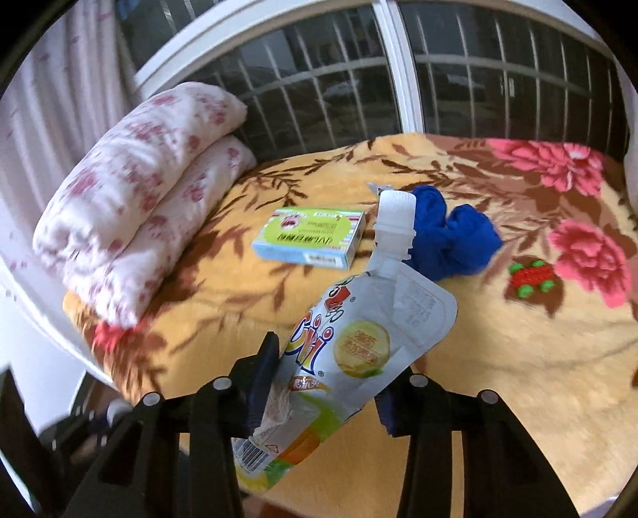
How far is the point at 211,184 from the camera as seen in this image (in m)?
0.48

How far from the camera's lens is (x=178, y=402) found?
0.228 ft

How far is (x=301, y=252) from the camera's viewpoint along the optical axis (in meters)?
0.31

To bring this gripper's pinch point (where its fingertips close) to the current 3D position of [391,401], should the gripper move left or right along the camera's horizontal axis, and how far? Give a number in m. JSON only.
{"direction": "right", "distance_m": 0.023}

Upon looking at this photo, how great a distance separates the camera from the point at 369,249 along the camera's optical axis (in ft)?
1.04

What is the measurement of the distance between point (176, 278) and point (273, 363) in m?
0.40

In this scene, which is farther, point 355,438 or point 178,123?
point 178,123

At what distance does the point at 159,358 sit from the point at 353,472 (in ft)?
0.94

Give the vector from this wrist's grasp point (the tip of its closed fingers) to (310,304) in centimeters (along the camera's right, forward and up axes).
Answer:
(-1.3, 16.5, 0.4)

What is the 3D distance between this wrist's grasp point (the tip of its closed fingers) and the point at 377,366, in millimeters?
53

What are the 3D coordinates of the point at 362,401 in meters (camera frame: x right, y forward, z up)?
(0.015, 0.081, -0.046)

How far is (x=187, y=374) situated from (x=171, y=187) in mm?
356

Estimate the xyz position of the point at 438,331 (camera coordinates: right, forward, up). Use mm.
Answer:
(42, 80, -20)

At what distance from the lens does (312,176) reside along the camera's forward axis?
497 mm

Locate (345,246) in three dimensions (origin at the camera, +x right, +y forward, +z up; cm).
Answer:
(2.9, 28.7, 3.5)

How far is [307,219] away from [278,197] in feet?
0.57

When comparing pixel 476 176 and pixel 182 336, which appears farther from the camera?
pixel 476 176

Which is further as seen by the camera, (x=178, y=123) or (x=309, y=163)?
(x=309, y=163)

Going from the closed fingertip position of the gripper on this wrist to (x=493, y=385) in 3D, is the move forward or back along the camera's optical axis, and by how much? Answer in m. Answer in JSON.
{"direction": "forward", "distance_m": 0.031}

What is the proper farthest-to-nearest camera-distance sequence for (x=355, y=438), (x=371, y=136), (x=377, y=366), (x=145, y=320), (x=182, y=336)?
(x=371, y=136), (x=145, y=320), (x=182, y=336), (x=355, y=438), (x=377, y=366)

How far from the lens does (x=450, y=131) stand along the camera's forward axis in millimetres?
541

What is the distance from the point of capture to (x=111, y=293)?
323 mm

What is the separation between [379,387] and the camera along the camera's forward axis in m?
0.08

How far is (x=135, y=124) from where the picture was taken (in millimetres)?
318

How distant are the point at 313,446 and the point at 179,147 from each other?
528 millimetres

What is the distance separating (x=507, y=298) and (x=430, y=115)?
0.57m

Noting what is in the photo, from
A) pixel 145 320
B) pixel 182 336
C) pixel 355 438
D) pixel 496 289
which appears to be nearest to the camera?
pixel 355 438
